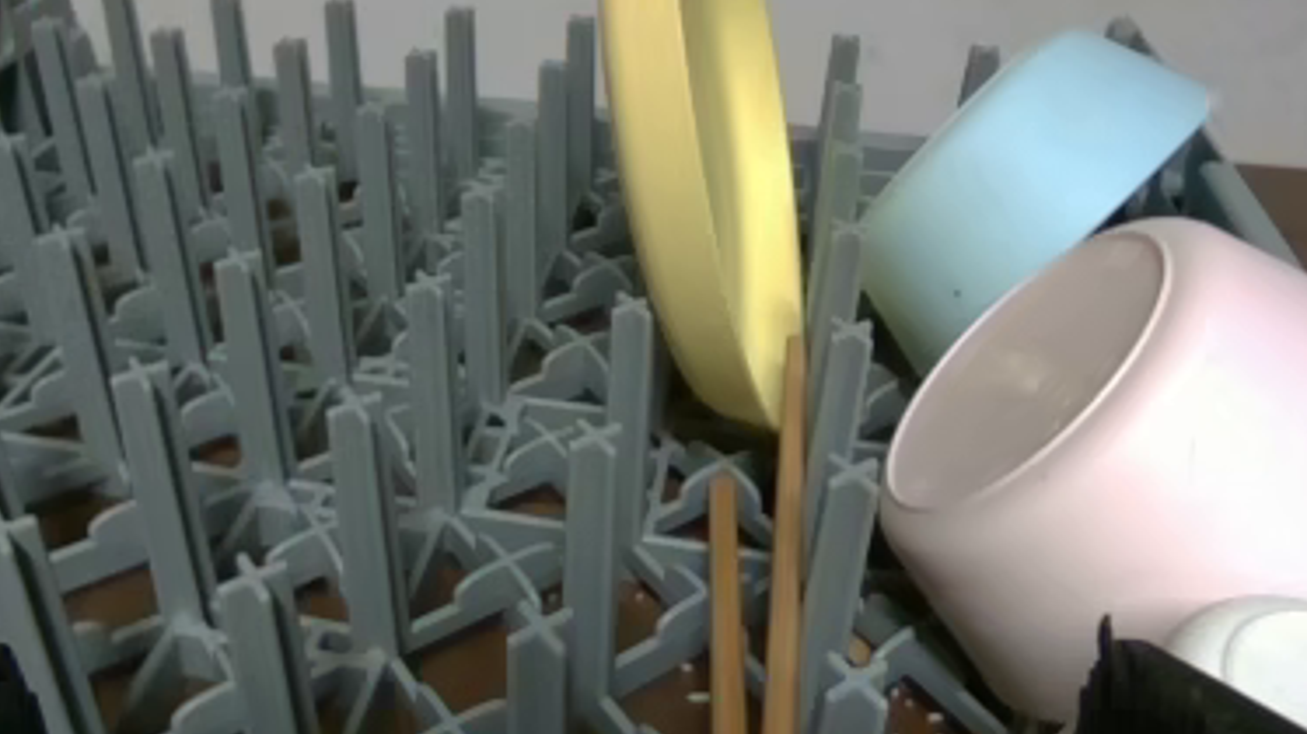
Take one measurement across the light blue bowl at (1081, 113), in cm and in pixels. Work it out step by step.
True size ≈ 10.1 cm
Opposite edges: (875, 307), (1147, 60)
Size in the image = √((1147 - 875)² + (307 - 60)²) = 367 px
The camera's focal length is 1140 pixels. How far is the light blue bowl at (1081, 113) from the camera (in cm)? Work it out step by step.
Depth = focal length · true size / size in the image = 1140 · 10.1 / 367 = 31.4 cm
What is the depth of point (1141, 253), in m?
0.247
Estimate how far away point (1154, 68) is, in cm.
32.2
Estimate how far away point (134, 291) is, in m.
0.418
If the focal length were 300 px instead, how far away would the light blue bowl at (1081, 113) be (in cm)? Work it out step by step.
Depth = focal length · true size / size in the image = 300 · 10.1 / 367 = 8.3 cm
